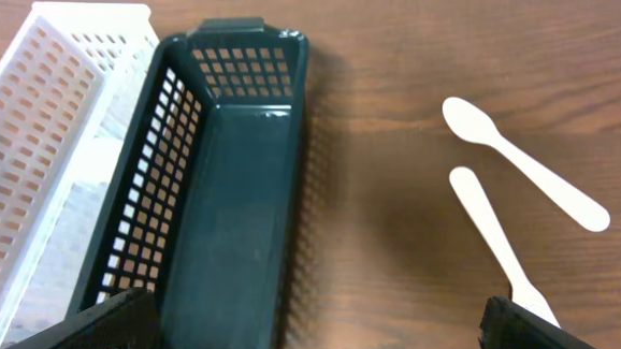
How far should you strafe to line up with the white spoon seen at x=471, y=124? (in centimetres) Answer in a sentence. Laterally, the white spoon seen at x=471, y=124 lies away from the gripper tips by 13.9 centimetres right.
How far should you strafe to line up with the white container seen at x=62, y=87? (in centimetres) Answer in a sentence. Laterally, the white container seen at x=62, y=87 lies away from the gripper tips by 25.8 centimetres left.
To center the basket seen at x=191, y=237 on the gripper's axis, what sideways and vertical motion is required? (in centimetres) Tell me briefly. Go 11.2 centimetres left and 9.5 centimetres down.
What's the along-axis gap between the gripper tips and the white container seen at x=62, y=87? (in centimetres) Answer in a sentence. In the gripper's forward direction, the gap from the tips to the white container seen at x=62, y=87 measures 28.8 centimetres.
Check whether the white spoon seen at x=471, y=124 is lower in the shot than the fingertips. No.
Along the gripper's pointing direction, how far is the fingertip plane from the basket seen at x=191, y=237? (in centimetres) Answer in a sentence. The approach-axis offset between the TCP and the basket seen at x=191, y=237 is 19.3 centimetres.
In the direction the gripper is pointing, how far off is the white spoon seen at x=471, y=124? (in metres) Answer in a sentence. The fingertips would come level with the white spoon seen at x=471, y=124 after a forward move of 0.240 metres.
